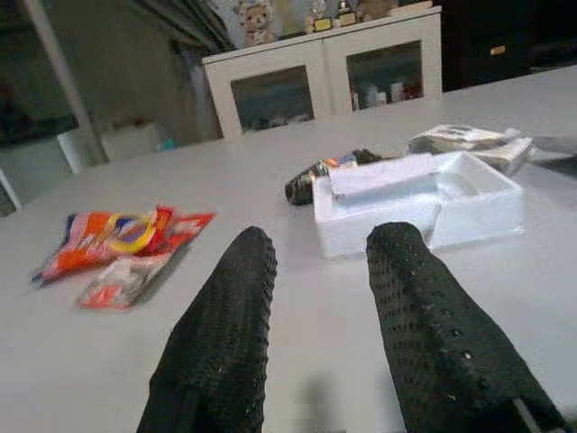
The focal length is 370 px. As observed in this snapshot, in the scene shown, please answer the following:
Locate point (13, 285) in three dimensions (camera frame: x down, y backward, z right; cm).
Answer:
(6.8, -35.9, -27.4)

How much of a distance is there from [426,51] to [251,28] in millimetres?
575

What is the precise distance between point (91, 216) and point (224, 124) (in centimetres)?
76.1

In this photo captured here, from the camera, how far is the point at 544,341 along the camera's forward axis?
0.179m

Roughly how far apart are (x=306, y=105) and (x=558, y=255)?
975mm

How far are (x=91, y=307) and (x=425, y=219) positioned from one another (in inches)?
10.61

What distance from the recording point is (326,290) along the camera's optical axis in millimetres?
251

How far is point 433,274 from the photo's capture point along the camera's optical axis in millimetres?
71

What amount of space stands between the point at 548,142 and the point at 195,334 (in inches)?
15.85

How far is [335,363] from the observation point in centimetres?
19.4

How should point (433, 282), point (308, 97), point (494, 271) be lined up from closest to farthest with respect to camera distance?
point (433, 282), point (494, 271), point (308, 97)

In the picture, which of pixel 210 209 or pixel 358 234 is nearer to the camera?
pixel 358 234

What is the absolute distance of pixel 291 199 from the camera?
39.1cm

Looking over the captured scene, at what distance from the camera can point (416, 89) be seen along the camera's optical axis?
45.59 inches

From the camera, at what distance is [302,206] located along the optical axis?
1.274ft

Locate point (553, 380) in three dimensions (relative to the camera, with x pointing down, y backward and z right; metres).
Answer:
(0.072, -0.159, 0.116)

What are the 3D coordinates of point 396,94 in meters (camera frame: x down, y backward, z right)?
(-0.393, -1.169, 0.342)

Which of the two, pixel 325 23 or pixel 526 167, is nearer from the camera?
pixel 526 167

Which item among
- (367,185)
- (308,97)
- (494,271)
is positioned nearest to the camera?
(494,271)

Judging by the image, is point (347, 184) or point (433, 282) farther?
point (347, 184)

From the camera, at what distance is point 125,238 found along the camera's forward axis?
361 millimetres

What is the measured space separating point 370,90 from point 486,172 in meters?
0.939

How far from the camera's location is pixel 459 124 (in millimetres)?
539
